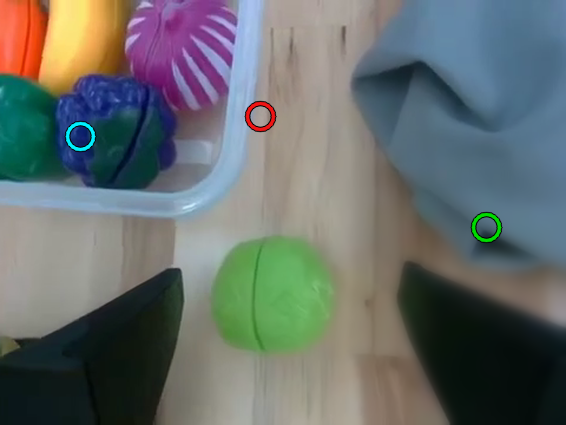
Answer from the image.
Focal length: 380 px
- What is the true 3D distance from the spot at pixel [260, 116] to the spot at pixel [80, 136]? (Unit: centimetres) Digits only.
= 8.8
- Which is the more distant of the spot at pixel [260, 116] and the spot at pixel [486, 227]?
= spot at pixel [260, 116]
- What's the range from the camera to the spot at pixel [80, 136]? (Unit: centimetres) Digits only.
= 13.9
